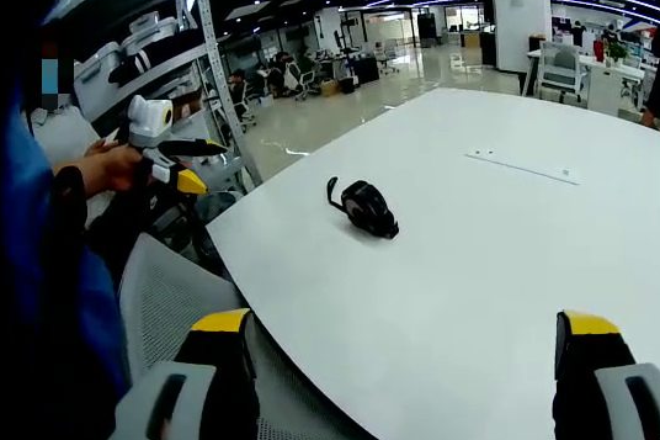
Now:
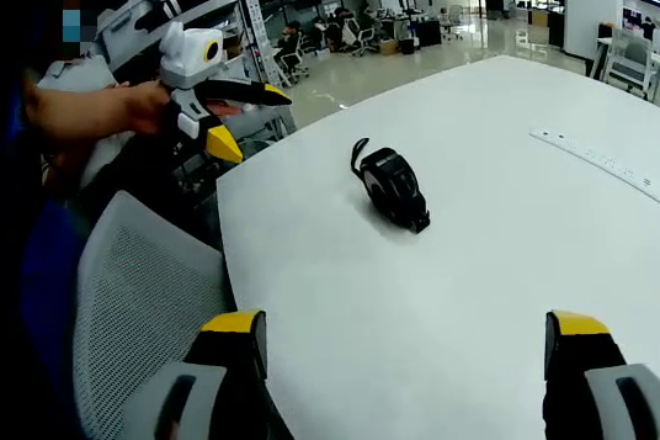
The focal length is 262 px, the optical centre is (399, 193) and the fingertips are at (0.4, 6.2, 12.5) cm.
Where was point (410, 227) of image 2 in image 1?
[385, 236]
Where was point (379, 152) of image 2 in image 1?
[355, 184]
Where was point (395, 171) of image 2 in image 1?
[370, 196]
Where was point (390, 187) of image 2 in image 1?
[368, 208]
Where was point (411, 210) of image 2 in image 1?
[384, 223]
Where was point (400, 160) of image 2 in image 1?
[371, 188]
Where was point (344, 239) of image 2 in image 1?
[335, 253]
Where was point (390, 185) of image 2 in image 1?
[368, 206]
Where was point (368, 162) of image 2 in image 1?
[348, 192]
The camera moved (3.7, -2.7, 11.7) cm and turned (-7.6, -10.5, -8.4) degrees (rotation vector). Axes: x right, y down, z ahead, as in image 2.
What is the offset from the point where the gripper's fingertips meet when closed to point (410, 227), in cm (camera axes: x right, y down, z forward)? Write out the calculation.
Match in image 1: (385, 236)
Lens distortion: small
With the camera's turn undone = (385, 236) rotated by (7.6, 10.5, 8.4) degrees = (429, 202)
Parallax in y = 202 - 227 = -25 px
Pixels from centre = 202 - 193 = 9 px
Depth = (focal length * move down - pixels from centre * move ahead) / parallax = (262 * (-2.7) - 9 * 11.7) / (-25) = (-707.4 - 105.3) / (-25) = -812.7 / (-25) = 32.5 cm
Right of the camera = (x - centre x) * depth / focal length = (410 - 399) * 32.5 / 262 = 1.4 cm
Down from the camera = (y - centre y) * depth / focal length = (227 - 193) * 32.5 / 262 = 4.2 cm
Offset = (right, down, depth) - fingertips = (1.4, 4.2, 32.5) - (0.4, 6.2, 12.5) = (1.0, -2.0, 20.0) cm
Is that point where the fingertips would close? no
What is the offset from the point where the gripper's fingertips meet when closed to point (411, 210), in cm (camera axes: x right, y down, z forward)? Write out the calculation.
Match in image 1: (384, 223)
Lens distortion: small
With the camera's turn undone = (384, 223) rotated by (7.6, 10.5, 8.4) degrees = (430, 189)
Parallax in y = 189 - 210 = -21 px
Pixels from centre = 189 - 193 = -4 px
Depth = (focal length * move down - pixels from centre * move ahead) / parallax = (262 * (-2.7) - (-4) * 11.7) / (-21) = (-707.4 - (-46.8)) / (-21) = -660.6 / (-21) = 31.5 cm
Right of the camera = (x - centre x) * depth / focal length = (411 - 399) * 31.5 / 262 = 1.4 cm
Down from the camera = (y - centre y) * depth / focal length = (210 - 193) * 31.5 / 262 = 2.0 cm
Offset = (right, down, depth) - fingertips = (1.4, 2.0, 31.5) - (0.4, 6.2, 12.5) = (1.0, -4.2, 19.0) cm
Is that point where the fingertips would close? no
